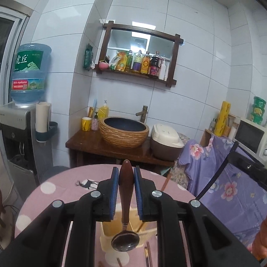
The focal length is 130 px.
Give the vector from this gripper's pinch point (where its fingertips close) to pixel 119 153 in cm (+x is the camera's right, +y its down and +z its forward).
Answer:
(-8.3, 9.2, 69.0)

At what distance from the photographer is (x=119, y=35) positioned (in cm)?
94.3

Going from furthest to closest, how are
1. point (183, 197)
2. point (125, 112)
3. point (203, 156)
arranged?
point (125, 112)
point (203, 156)
point (183, 197)

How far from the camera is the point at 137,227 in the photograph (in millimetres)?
291

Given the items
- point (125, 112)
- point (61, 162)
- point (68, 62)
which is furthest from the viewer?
point (125, 112)

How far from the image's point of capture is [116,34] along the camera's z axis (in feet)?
3.083

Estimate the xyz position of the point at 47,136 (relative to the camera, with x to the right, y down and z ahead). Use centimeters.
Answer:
(-52.4, 1.3, 64.5)

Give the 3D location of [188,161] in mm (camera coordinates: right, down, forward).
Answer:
(388, 193, 812)

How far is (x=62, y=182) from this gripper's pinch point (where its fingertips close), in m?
0.478

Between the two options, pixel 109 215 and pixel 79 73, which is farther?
pixel 79 73

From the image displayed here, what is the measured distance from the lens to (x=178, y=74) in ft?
3.550

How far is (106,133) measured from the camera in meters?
0.855

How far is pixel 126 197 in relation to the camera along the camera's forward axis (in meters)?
0.115

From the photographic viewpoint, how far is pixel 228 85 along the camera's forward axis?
1093 mm

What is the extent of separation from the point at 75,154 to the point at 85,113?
1.332 feet

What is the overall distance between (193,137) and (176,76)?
691 mm

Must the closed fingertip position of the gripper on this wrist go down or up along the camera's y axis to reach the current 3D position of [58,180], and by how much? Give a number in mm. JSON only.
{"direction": "down", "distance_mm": 169}

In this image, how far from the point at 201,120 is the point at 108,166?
1111 mm

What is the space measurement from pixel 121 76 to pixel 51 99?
656 mm

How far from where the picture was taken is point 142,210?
65mm

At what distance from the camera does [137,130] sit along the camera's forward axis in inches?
41.58

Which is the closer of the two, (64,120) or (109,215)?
(109,215)

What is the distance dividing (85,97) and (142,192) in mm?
1124

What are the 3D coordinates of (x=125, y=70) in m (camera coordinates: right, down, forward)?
(-0.062, -0.547, 0.997)

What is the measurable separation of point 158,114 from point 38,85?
1.056 m

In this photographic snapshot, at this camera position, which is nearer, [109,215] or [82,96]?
[109,215]

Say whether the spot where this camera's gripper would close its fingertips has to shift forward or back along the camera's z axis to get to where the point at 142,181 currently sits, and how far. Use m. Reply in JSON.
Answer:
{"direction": "back", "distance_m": 0.037}
